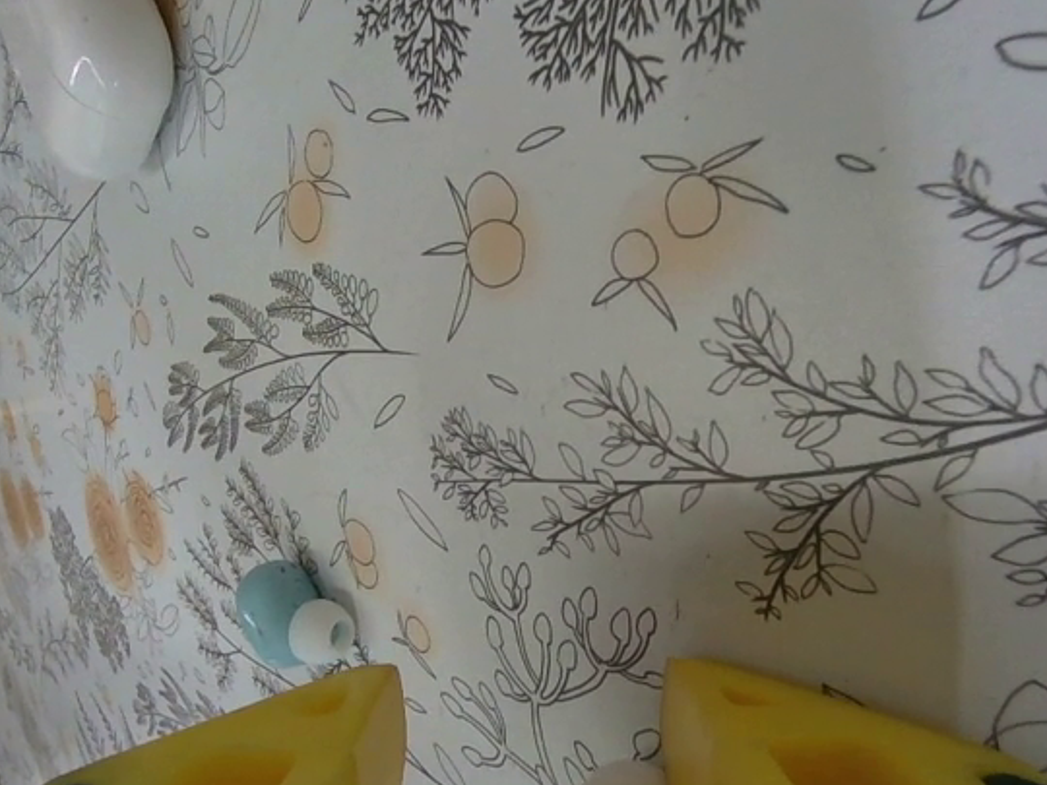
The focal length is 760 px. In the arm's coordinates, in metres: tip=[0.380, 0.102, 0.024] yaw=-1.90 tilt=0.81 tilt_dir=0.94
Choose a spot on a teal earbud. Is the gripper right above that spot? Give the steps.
Teal earbud: at (299, 617)
Where the gripper would land: (601, 657)
Gap right in the picture ≈ -0.066 m
Gap up in the picture ≈ -0.014 m (as if seen from straight overhead; perspective puts the point's pixel above the landing spot)
Picture right, in the arm's axes = (cos(yaw), sin(yaw)) = (cos(-1.90), sin(-1.90)) = (-0.323, -0.946)
Picture up, in the arm's axes = (-sin(yaw), cos(yaw)) = (0.946, -0.323)
Move = gap right × picture right + gap up × picture up = -0.066 × (-0.323, -0.946) + (-0.014) × (0.946, -0.323) = (0.008, 0.067) m
New position = tip + move = (0.380, 0.102) + (0.008, 0.067) = (0.388, 0.169) m
Distance to move = √(0.008² + 0.067²) = 0.067 m
Lined up (within 0.02 m)? 0.067 ≥ 0.02, so no
